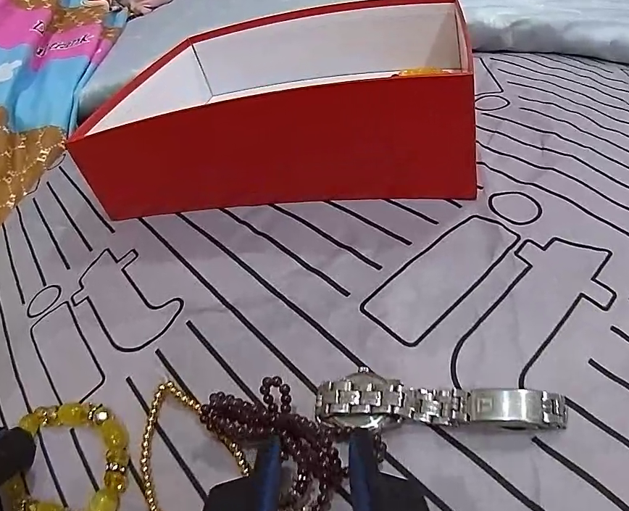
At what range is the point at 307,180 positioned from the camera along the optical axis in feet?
0.738

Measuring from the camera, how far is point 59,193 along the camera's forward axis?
343 mm

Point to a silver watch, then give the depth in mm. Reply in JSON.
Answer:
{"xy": [437, 408], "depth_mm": 138}

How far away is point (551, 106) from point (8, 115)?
0.546 m

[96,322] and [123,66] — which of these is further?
[123,66]

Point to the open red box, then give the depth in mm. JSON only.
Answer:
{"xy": [285, 160], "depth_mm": 218}

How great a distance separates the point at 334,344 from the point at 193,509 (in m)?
0.080

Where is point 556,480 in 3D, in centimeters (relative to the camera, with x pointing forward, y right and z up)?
(11.1, 7.6, -6.6)

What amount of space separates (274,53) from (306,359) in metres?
0.287

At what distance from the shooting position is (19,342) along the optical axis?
21.8 cm

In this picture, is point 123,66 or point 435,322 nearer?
point 435,322

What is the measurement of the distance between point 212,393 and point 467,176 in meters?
0.148

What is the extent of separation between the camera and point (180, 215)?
25.8cm

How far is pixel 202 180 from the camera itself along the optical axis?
0.239 metres

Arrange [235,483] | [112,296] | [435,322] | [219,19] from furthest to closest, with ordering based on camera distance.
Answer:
[219,19] → [112,296] → [435,322] → [235,483]

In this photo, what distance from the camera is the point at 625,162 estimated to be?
20.8cm

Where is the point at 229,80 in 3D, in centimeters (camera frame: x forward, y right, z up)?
(38.2, -7.5, 16.0)

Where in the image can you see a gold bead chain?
(146, 461)

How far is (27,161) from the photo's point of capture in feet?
1.417

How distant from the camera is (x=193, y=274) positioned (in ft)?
0.712
